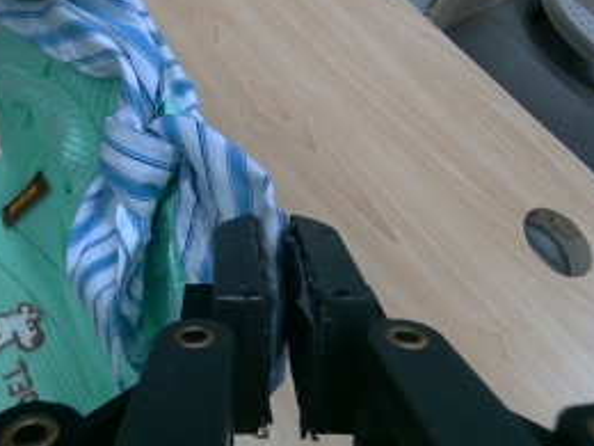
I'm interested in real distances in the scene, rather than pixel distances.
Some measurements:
[INFO] straight-line distance the spot at pixel (471, 293) to the spot at pixel (279, 5): 23.6 cm
[INFO] depth to the spot at pixel (423, 236): 29.8 cm
[INFO] range the spot at pixel (304, 280) to the spot at pixel (97, 444): 4.1 cm
[INFO] camera range to the spot at pixel (572, 213): 35.4 cm
[INFO] camera depth of the spot at pixel (304, 280): 8.4 cm
[INFO] depth of the spot at pixel (279, 5): 36.2 cm
[INFO] the spot at pixel (471, 293) camera distance: 28.9 cm
[INFO] the spot at pixel (270, 44) distance from lens: 33.7 cm
